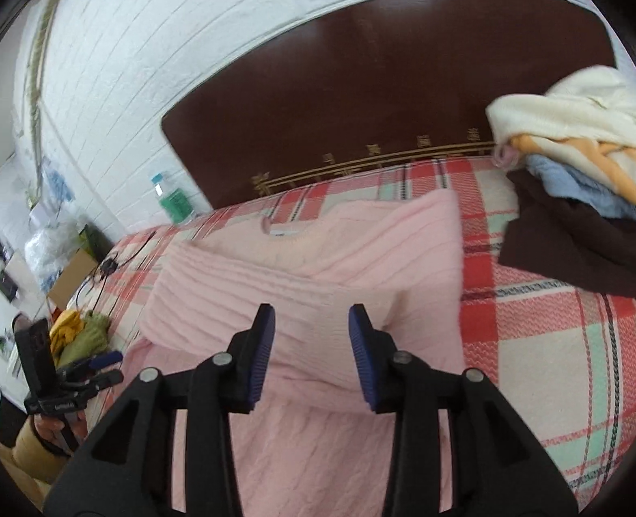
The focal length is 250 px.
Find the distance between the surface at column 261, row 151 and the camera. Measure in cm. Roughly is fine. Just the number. 39
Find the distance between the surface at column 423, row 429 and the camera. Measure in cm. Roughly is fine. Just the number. 5
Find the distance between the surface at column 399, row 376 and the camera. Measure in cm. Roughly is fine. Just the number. 7
